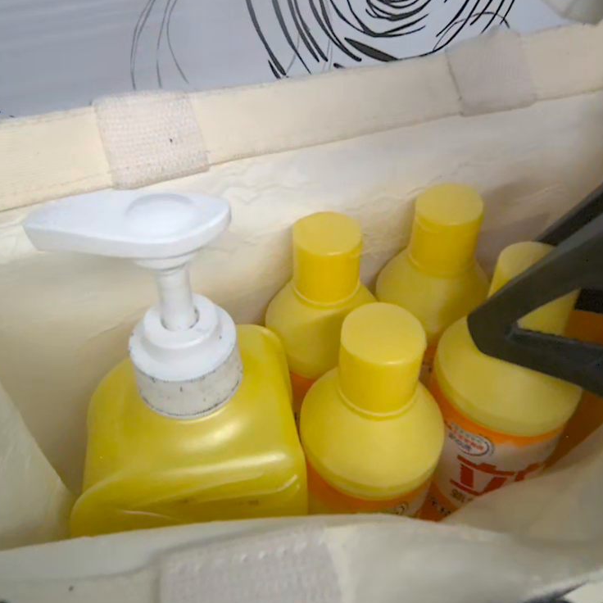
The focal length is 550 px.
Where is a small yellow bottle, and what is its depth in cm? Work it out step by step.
Position in the image: (371, 415)
Edges: (302, 409), (437, 409)
Apparent size = 437 - 302 = 135 px
Actual size ≈ 4.8 cm
Depth = focal length * actual size / apparent size = 550 * 4.8 / 135 = 19.6 cm
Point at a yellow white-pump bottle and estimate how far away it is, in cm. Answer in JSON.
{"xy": [191, 446], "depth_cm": 17.6}
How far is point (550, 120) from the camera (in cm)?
26.0
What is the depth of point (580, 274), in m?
0.15
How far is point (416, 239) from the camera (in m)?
0.23
